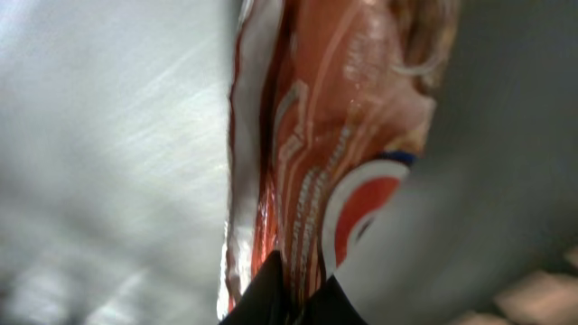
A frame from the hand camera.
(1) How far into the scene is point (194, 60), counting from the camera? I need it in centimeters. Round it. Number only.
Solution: 10
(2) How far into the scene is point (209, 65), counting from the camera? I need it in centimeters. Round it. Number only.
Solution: 11
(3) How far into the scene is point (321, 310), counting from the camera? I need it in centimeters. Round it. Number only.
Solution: 6
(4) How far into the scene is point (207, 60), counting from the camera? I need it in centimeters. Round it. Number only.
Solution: 10
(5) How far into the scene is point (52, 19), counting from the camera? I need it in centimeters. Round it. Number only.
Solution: 10
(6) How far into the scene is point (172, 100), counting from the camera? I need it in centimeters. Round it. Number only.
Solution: 11
